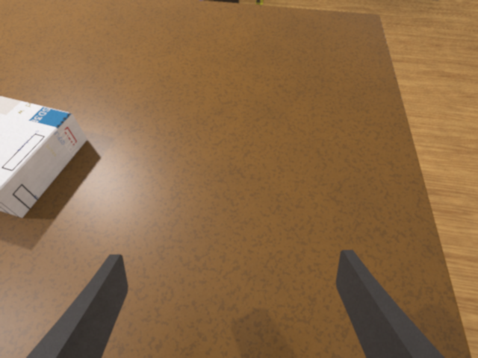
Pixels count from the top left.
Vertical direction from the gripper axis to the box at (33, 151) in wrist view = up
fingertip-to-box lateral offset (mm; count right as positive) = -113
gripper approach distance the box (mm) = 80
